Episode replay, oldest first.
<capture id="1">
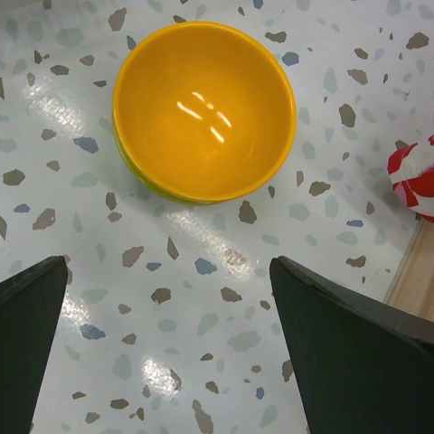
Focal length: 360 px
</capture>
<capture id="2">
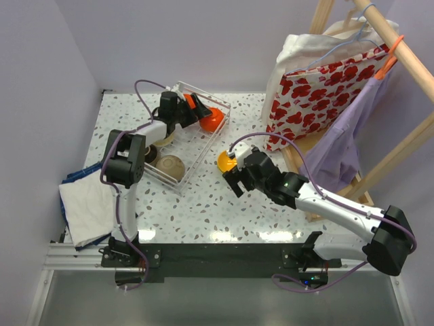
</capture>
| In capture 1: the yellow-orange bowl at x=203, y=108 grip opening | 11.0 cm |
